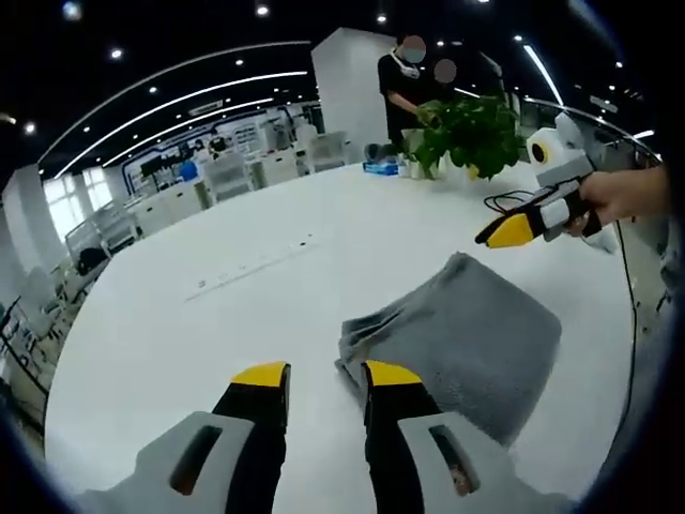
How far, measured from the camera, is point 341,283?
31.6 cm

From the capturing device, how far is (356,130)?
2.843m

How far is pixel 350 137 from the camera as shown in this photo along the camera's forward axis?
299.3 cm

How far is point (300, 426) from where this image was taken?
0.156 m

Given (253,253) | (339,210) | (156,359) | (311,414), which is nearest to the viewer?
(311,414)

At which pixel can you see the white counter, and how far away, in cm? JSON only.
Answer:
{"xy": [269, 280], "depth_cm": 34.3}

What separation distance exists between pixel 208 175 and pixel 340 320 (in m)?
2.629

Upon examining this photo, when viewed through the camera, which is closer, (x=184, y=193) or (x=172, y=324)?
(x=172, y=324)

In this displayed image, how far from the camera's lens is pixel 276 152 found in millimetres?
2379

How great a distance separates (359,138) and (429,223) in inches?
116.59

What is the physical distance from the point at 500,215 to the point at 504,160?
0.544 feet

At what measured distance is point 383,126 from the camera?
8.223 ft

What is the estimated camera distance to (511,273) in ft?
0.890

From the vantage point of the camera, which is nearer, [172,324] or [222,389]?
[222,389]

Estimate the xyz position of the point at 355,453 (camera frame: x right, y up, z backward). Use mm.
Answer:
(15, -152, -131)

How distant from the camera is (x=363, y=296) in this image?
0.287 metres

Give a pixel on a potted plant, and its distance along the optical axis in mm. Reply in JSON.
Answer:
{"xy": [467, 134], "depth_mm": 462}

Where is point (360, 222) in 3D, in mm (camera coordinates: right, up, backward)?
(48, 82, -473)

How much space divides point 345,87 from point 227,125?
3754 mm
